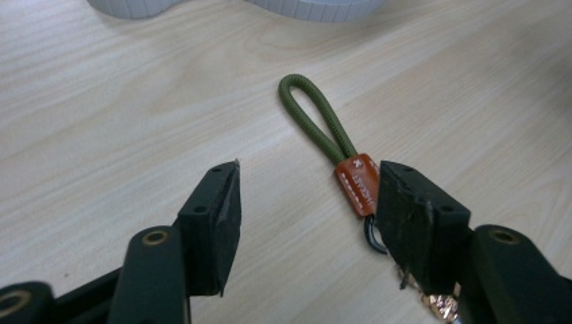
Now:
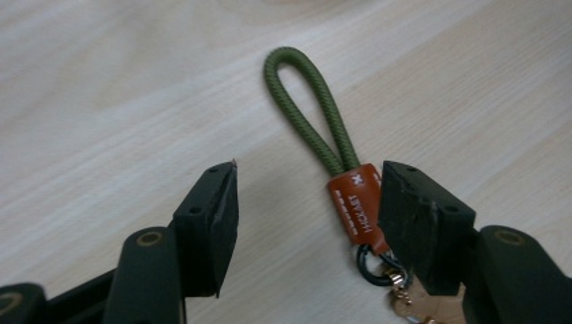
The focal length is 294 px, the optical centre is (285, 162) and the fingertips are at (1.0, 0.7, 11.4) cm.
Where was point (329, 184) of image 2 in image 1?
[335, 170]
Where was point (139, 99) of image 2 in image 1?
[183, 107]
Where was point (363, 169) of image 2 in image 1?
[361, 157]
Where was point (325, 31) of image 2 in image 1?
[323, 66]
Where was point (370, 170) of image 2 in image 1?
[366, 158]
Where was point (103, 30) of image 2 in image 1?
[159, 62]
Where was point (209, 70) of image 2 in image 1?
[237, 90]
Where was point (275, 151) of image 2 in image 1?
[290, 147]
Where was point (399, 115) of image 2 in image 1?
[383, 124]
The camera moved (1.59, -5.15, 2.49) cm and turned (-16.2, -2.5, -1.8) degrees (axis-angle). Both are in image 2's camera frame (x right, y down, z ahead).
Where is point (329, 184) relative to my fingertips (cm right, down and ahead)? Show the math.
Match in image 1: (335, 170)
Lens distortion: small
With the camera's turn undone = (335, 170) rotated by (16.2, 2.5, 1.8) degrees = (351, 87)
Disparity in y = 87 − 184 = -97 px
Pixels from centre = 87 − 162 = -75 px
Depth = (focal length × move down − pixels from centre × move ahead) / disparity = (294 × (-5.15) − (-75) × 2.49) / (-97) = (-1514.1 − (-186.75)) / (-97) = -1327.35 / (-97) = 13.7 cm
Right of the camera = (x − centre x) × depth / focal length = (329 − 285) × 13.7 / 294 = 2.1 cm
Down from the camera = (y − centre y) × depth / focal length = (184 − 162) × 13.7 / 294 = 1.0 cm
From the fingertips = (right, down, depth) − fingertips = (2.1, 1.0, 13.7) − (1.0, 0.7, 11.4) = (1.1, 0.3, 2.3) cm
Between the fingers? no
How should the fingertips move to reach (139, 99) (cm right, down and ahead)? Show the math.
Match in image 1: (183, 107)
Lens distortion: small
With the camera's turn undone = (183, 107) rotated by (16.2, 2.5, 1.8) degrees = (191, 12)
Disparity in y = 12 − 99 = -87 px
Pixels from centre = 12 − 162 = -150 px
Depth = (focal length × move down − pixels from centre × move ahead) / disparity = (294 × (-5.15) − (-150) × 2.49) / (-87) = (-1514.1 − (-373.5)) / (-87) = -1140.6 / (-87) = 13.1 cm
Right of the camera = (x − centre x) × depth / focal length = (139 − 285) × 13.1 / 294 = -6.5 cm
Down from the camera = (y − centre y) × depth / focal length = (99 − 162) × 13.1 / 294 = -2.8 cm
From the fingertips = (right, down, depth) − fingertips = (-6.5, -2.8, 13.1) − (1.0, 0.7, 11.4) = (-7.5, -3.5, 1.7) cm
Between the fingers? no
